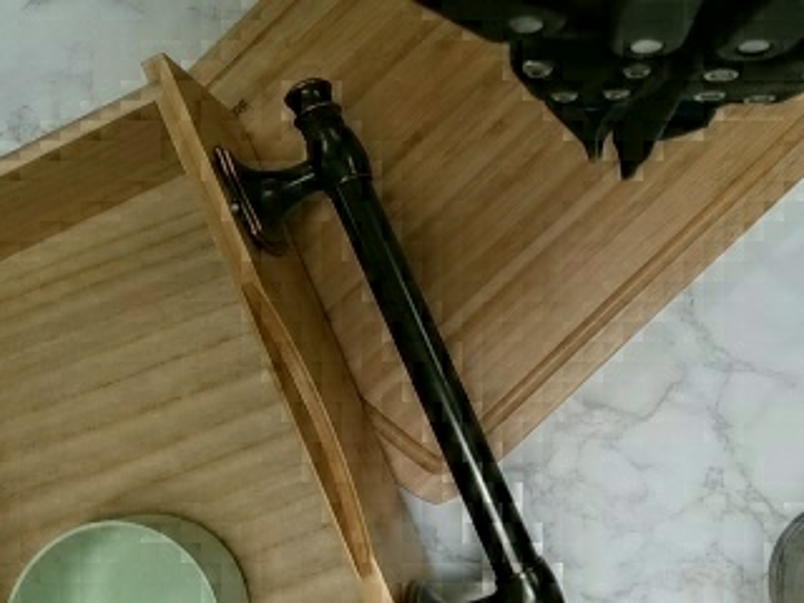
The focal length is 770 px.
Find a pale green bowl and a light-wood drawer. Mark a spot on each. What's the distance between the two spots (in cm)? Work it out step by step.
Pale green bowl: at (126, 566), depth ≈ 42.6 cm
Light-wood drawer: at (71, 340), depth ≈ 44.5 cm
Difference in the image plane ≈ 12.9 cm
Depth difference = 44.5 - 42.6 = 1.9 cm
Total distance = √(difference in the image plane² + depth difference²) = √(12.9² + 1.9²) = 13.0 cm
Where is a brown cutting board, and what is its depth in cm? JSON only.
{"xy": [523, 227], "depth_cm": 44.4}
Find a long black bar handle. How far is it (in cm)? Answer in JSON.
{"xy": [410, 327], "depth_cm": 36.7}
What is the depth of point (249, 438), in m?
0.43
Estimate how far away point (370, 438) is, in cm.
41.9
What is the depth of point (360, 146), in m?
0.39
